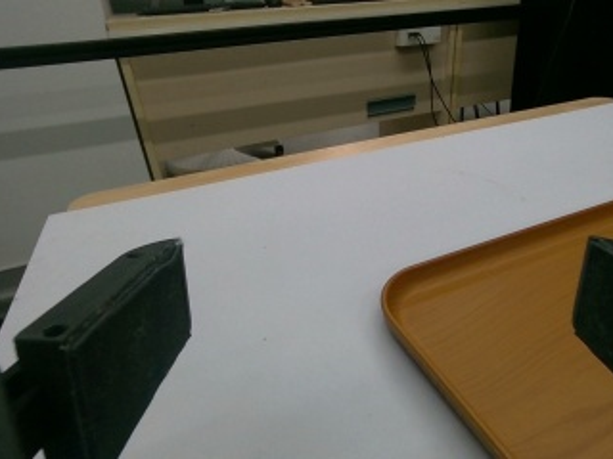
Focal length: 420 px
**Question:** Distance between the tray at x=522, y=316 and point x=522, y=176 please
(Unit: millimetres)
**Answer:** 198

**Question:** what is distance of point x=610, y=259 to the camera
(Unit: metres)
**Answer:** 0.08

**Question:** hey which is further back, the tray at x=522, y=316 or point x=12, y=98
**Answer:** point x=12, y=98

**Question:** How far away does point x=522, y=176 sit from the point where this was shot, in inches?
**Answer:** 14

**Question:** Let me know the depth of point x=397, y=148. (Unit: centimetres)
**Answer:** 45

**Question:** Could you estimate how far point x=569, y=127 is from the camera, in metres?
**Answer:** 0.47

